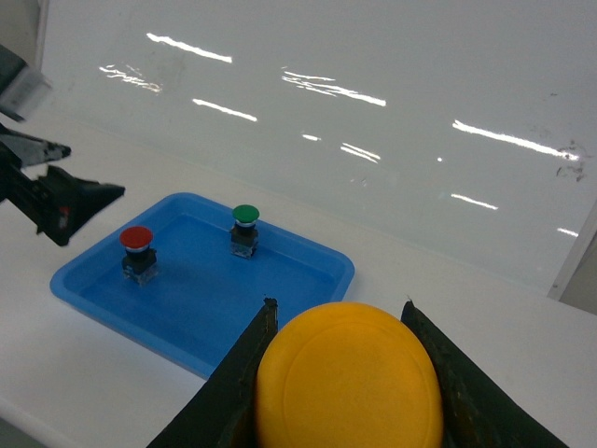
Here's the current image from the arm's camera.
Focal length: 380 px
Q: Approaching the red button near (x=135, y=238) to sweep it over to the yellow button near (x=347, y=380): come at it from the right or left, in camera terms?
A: left
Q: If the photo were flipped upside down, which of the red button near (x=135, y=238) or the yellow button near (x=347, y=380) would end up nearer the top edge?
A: the yellow button
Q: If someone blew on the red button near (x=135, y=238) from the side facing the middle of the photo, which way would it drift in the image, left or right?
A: left
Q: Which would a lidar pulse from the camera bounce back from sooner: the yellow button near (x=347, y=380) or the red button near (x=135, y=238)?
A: the yellow button
